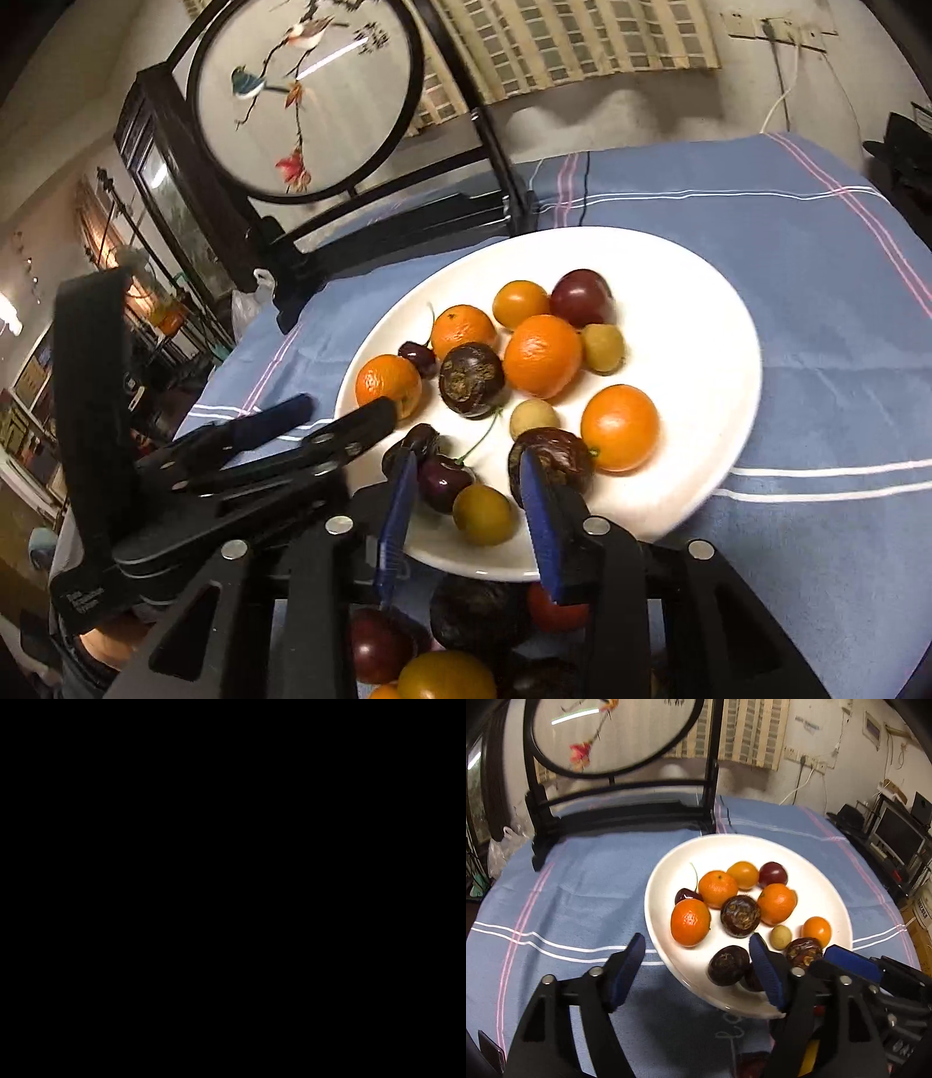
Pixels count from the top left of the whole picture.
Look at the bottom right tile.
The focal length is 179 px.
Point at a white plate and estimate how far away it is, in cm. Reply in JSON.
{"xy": [830, 885], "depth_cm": 21.1}
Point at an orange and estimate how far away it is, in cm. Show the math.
Pixel: (690, 922)
Opposite edges: (686, 947), (693, 898)
Size in the image = sqrt((693 - 686)^2 + (947 - 898)^2) = 49 px
Actual size ≈ 4.3 cm
Distance = focal length * actual size / size in the image = 179 * 4.3 / 49 = 15.7 cm
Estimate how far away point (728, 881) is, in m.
0.190
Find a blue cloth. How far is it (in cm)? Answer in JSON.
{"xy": [582, 885], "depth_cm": 21.8}
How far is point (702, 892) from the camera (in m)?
0.191
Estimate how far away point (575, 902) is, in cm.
19.7
